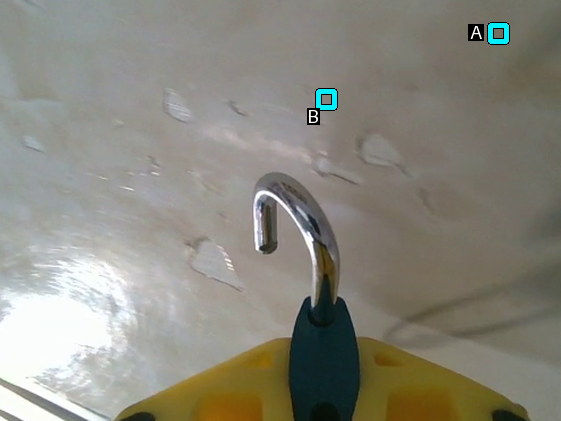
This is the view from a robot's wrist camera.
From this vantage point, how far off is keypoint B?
86 mm or so.
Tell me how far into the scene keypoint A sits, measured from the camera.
It's 68 mm away.
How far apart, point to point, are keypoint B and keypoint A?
Roughly 32 mm in a straight line.
